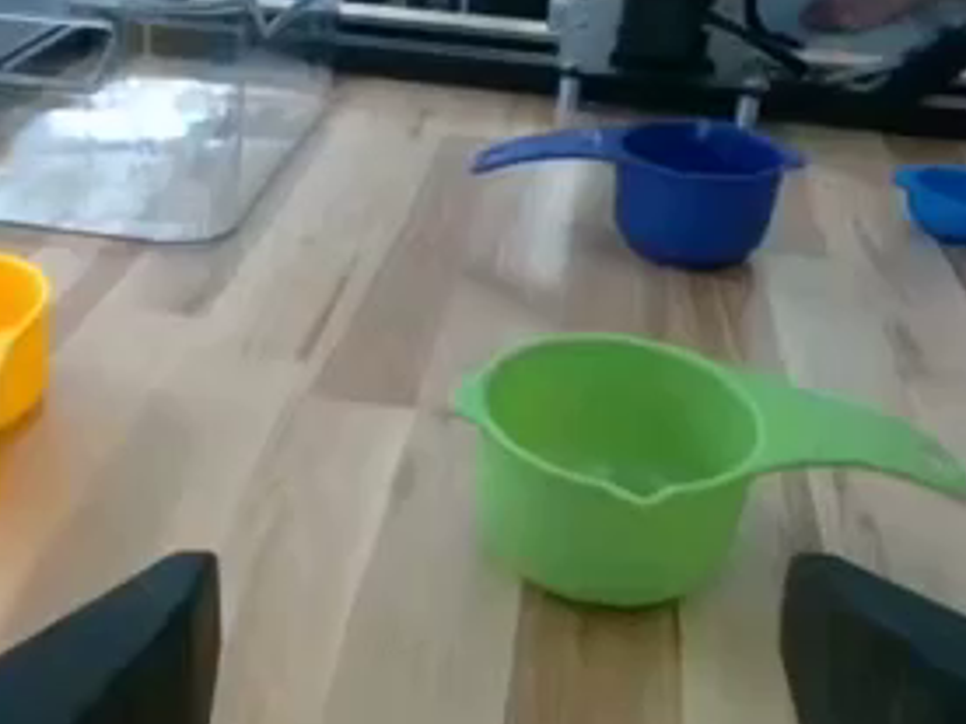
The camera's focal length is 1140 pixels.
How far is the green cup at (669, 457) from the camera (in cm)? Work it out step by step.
True size: about 11.7 cm
Edge pixels: (478, 497), (882, 413)
Size in pixels = sqrt((882 - 478)^2 + (497 - 413)^2) = 413 px
Distance = focal length * true size / size in pixels = 1140 * 11.7 / 413 = 32.3 cm
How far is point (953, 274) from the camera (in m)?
0.514
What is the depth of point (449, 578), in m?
0.320
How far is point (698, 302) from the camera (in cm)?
47.6
